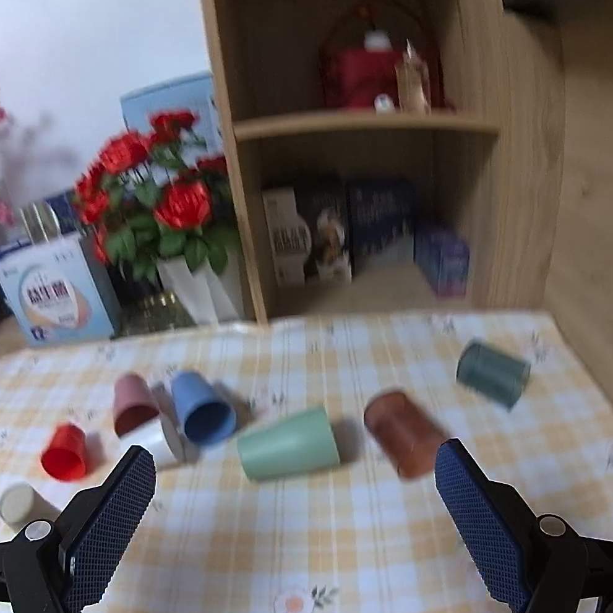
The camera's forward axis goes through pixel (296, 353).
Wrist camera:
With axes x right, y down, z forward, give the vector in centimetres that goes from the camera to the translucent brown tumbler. 12.1, 8.8, 38.5
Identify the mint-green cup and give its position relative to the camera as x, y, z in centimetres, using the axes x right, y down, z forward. 0.8, 10.1, 39.8
